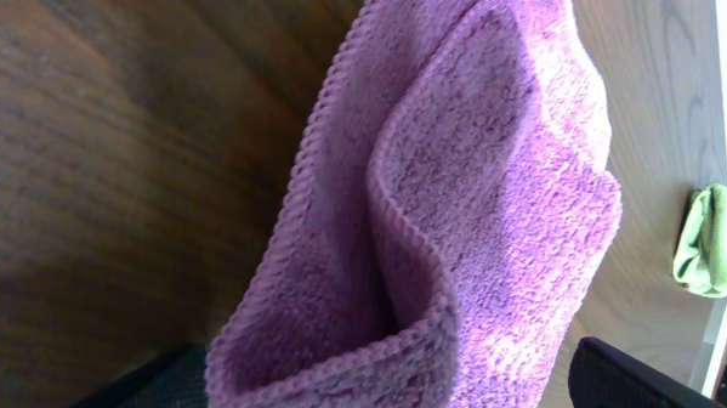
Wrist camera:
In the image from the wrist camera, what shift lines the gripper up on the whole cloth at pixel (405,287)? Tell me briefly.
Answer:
About 6 mm right and 25 mm up.
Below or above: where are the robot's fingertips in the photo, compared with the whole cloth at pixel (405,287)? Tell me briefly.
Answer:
The robot's fingertips appear below the whole cloth at pixel (405,287) in the photo.
